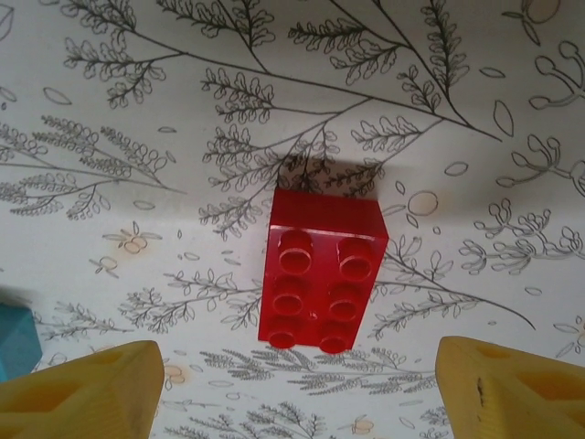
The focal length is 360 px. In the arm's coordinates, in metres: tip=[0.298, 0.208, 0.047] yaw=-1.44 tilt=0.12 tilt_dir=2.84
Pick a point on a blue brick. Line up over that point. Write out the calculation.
Blue brick: at (21, 354)
Spot straight below the gripper: (301, 309)
Gap right in the image ≈ -0.113 m
Gap up in the image ≈ -0.041 m
Image right, in the arm's axes = (cos(yaw), sin(yaw)) = (cos(-1.44), sin(-1.44)) = (0.130, -0.991)
Image up, in the arm's axes = (-sin(yaw), cos(yaw)) = (0.991, 0.130)
Move = gap right × image right + gap up × image up = -0.113 × (0.130, -0.991) + (-0.041) × (0.991, 0.130) = (-0.055, 0.107) m
Target = tip + move = (0.298, 0.208) + (-0.055, 0.107) = (0.243, 0.315) m
Distance to move = √((-0.055)² + 0.107²) = 0.120 m
Lined up to begin with (within 0.02 m)? 0.120 ≥ 0.02, so no
